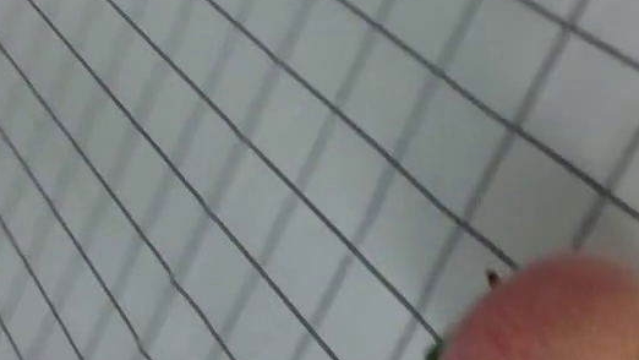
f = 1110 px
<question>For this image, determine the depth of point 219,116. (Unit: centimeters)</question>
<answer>Point 219,116 sits about 55.9cm away.</answer>
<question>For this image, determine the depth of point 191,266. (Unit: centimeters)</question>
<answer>Point 191,266 sits about 55.3cm away.</answer>
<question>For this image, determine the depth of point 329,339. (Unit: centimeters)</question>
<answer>Point 329,339 sits about 46.5cm away.</answer>
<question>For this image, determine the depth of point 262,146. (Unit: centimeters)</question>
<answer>Point 262,146 sits about 52.7cm away.</answer>
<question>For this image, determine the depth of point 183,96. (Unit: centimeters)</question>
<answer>Point 183,96 sits about 58.9cm away.</answer>
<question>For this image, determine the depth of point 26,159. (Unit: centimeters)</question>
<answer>Point 26,159 sits about 71.5cm away.</answer>
